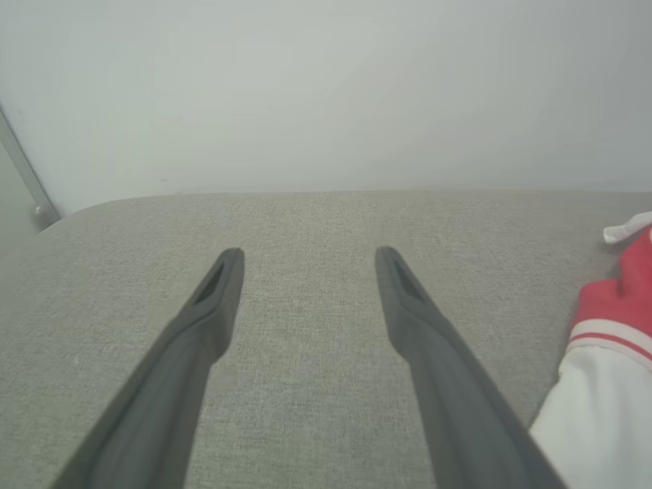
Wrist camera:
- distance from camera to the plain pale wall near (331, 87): 0.519 meters
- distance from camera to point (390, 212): 0.352 meters
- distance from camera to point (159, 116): 0.565 meters
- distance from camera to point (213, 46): 0.495 meters
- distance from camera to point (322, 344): 0.214 meters
